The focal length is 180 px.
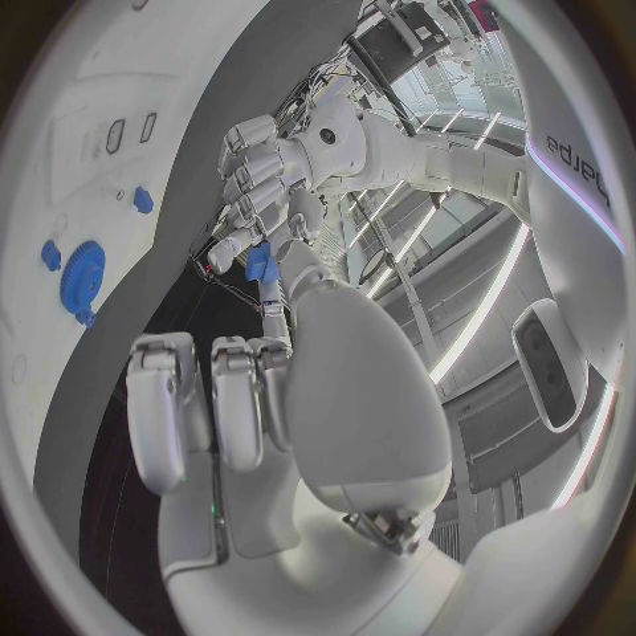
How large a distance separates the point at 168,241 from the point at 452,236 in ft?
14.122

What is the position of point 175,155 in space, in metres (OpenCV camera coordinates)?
(-0.174, -0.166, 0.151)

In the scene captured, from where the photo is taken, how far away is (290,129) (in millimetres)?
463

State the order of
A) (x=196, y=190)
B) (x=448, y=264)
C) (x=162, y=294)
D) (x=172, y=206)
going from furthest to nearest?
(x=448, y=264) > (x=162, y=294) > (x=196, y=190) > (x=172, y=206)

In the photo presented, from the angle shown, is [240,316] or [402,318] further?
[402,318]

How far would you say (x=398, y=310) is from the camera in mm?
3264

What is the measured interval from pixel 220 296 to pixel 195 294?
0.136 meters

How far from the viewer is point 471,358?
6.358ft

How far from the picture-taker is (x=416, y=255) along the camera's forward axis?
10.874 feet

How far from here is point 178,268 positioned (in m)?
0.476

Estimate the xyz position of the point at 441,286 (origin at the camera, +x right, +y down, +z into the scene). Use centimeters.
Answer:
(237.6, -45.2, 275.3)

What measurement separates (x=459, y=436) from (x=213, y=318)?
260.9cm

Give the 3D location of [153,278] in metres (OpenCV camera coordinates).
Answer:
(-0.363, -0.071, 0.307)

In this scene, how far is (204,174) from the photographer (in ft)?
0.899

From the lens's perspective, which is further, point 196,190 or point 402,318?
point 402,318

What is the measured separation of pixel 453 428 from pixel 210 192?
265.2cm

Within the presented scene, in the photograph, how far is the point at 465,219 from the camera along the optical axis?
9.003ft

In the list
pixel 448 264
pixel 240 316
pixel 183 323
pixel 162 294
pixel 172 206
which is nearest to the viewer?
pixel 172 206

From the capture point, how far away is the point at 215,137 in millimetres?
213

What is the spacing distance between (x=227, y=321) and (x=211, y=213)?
48.5 centimetres

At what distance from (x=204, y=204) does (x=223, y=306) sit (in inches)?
22.12

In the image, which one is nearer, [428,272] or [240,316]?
[240,316]

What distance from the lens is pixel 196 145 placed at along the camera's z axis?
182 mm
